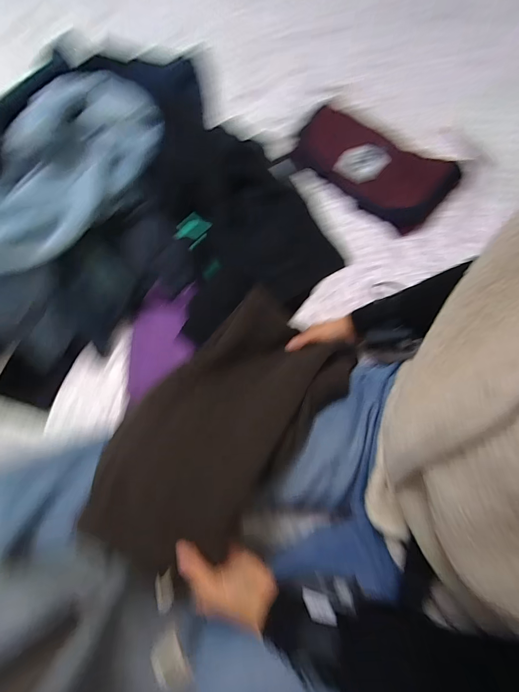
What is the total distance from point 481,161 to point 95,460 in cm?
98.8

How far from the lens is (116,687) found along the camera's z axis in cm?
88.1

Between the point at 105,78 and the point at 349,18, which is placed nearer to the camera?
the point at 105,78

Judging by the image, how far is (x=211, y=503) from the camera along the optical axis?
388 millimetres

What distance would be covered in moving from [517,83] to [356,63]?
96.9 cm

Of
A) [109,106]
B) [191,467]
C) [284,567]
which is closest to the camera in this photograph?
[191,467]

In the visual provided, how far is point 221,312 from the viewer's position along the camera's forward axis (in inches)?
24.32

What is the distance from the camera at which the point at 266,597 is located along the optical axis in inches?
14.43

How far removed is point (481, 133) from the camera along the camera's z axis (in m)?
1.540

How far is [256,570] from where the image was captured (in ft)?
1.272

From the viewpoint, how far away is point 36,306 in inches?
21.26

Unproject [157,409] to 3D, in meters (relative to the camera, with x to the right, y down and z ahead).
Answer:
(-0.128, 0.080, 0.404)

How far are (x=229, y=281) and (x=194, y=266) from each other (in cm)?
6.9

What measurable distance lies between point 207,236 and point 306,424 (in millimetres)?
393

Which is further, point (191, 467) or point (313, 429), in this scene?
point (313, 429)

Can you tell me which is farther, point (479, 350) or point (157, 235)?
point (157, 235)

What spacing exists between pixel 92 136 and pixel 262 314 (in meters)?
0.435

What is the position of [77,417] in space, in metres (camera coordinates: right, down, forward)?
(-0.305, 0.119, 0.536)

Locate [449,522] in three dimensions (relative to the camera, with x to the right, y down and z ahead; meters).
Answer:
(0.132, 0.123, 0.222)

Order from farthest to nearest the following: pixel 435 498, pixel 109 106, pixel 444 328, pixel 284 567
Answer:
pixel 109 106
pixel 284 567
pixel 444 328
pixel 435 498

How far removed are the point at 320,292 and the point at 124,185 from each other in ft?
1.359

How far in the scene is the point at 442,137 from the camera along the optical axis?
78.7cm

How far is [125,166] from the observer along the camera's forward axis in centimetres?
57.7
